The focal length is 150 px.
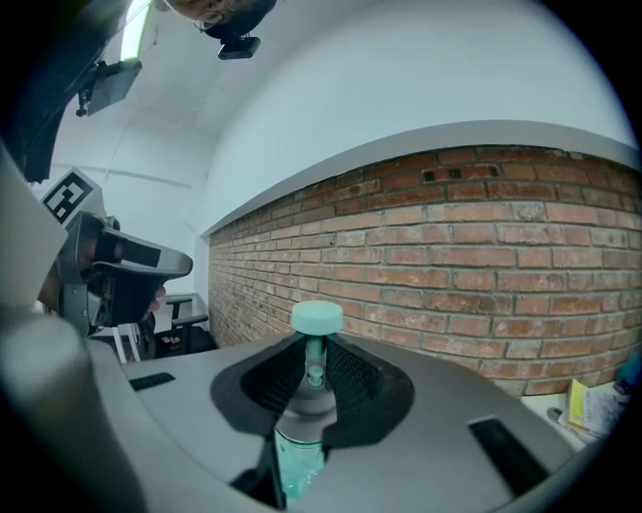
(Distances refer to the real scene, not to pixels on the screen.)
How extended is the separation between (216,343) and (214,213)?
1573 mm

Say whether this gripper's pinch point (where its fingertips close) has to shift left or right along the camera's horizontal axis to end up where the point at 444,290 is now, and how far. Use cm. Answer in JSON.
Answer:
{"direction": "right", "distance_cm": 33.5}

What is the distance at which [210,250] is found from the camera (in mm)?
1746

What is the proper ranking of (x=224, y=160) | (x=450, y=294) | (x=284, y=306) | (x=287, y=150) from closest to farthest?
(x=450, y=294) → (x=287, y=150) → (x=284, y=306) → (x=224, y=160)

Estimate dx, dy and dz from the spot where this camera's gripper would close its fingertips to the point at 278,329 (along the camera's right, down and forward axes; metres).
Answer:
(-0.194, 0.301, 0.621)

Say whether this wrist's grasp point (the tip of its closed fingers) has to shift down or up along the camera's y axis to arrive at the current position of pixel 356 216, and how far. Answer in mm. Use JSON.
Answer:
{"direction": "up", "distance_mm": 202}

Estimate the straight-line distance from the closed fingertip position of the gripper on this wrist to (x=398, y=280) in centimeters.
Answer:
37.7

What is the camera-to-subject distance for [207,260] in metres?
1.782

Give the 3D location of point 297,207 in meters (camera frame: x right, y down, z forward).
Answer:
(-0.095, -0.249, 0.686)

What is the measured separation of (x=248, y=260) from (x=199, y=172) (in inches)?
76.49

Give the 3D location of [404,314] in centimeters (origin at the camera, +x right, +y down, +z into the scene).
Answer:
(24.6, 15.1, 37.9)

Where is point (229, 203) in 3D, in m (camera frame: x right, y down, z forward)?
(-0.611, -0.394, 0.925)

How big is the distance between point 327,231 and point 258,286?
56.4 centimetres

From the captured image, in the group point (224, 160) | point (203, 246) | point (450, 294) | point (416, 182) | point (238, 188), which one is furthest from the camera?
point (203, 246)

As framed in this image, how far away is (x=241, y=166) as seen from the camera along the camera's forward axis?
85.8cm

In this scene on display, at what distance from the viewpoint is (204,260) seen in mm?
1756

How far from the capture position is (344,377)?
8.1 centimetres

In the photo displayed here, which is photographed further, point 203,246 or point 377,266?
point 203,246

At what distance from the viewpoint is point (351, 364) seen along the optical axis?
7.8cm

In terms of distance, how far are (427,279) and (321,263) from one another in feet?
1.192

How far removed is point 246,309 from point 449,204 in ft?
3.860

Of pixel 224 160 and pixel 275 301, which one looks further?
pixel 224 160

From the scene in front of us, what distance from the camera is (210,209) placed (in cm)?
132.4

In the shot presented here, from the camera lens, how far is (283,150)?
0.551m

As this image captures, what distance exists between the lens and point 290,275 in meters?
0.689

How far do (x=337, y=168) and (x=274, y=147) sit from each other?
15.16 inches
